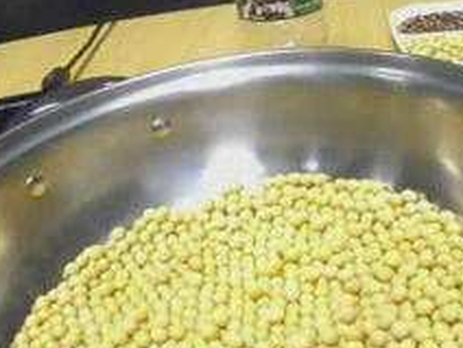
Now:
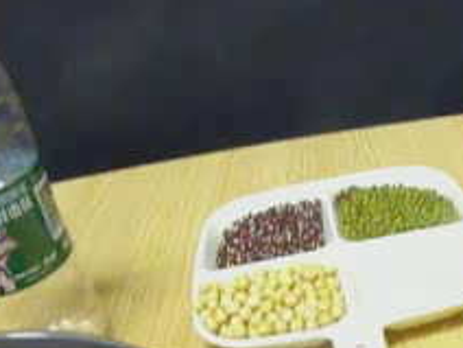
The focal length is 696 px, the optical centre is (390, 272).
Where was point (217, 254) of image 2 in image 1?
[403, 29]
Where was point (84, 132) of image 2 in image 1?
out of view
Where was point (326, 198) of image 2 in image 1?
out of view
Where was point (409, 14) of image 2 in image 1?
out of view
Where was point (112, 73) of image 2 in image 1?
out of view
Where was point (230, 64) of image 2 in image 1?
out of view
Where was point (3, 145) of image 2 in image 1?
out of view
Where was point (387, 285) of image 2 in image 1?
out of view
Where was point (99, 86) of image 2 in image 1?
out of view
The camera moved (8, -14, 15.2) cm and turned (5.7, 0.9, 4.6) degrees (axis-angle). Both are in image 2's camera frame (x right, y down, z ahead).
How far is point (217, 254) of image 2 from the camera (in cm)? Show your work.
In image 1: (403, 29)
Lens distortion: too large to triangulate
Depth by eye ≈ 35.4 cm
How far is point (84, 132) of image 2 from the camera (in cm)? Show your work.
In image 1: out of view, so can't triangulate
Depth by eye ≈ 55.6 cm
